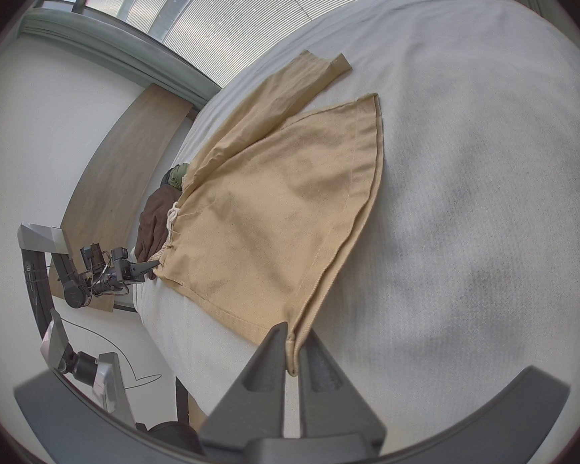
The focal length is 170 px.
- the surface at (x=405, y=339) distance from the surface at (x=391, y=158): 12 cm
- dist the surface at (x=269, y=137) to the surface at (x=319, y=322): 22 cm
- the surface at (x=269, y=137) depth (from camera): 21 cm
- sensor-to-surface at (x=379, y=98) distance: 14 cm
